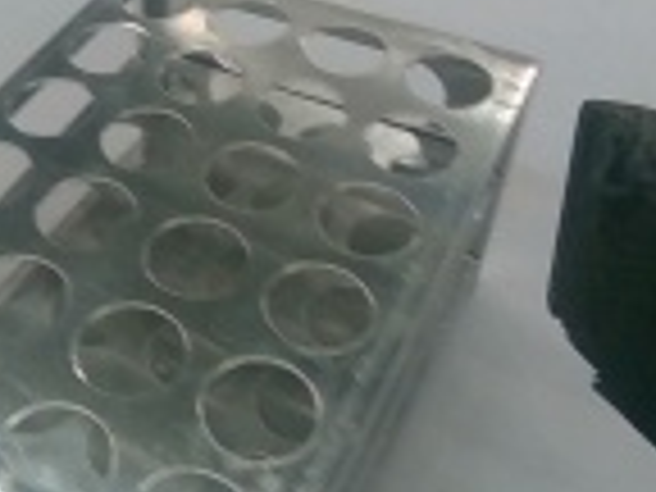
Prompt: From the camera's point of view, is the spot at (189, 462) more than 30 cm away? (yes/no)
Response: no

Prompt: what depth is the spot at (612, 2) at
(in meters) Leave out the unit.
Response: 0.377

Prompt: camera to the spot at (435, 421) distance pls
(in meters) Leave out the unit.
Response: 0.251

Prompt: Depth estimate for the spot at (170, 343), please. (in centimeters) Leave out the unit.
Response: 16.6

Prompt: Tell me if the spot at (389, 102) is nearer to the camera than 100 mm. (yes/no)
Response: no

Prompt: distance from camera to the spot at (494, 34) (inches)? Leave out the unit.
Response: 14.1

